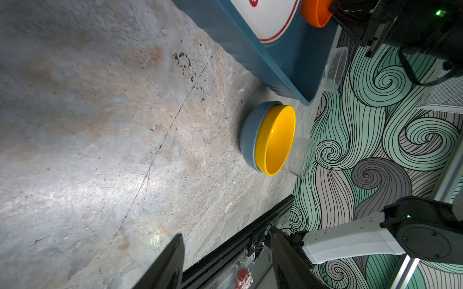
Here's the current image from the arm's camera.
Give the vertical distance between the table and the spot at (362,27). Measured up from the table, the spot at (362,27) is at 11.6 cm.
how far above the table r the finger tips The tool tip's height over the table is 11.6 cm.
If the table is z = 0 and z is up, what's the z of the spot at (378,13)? The spot at (378,13) is 13.2 cm above the table.
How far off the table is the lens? The lens's height over the table is 15.7 cm.
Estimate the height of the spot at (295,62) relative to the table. Measured up from the table, the spot at (295,62) is at 1.7 cm.
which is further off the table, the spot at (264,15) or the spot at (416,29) Of the spot at (264,15) and the spot at (416,29), the spot at (416,29) is higher.
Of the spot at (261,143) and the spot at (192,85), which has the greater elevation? The one that's higher is the spot at (261,143).
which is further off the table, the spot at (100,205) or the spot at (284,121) The one that's higher is the spot at (284,121).
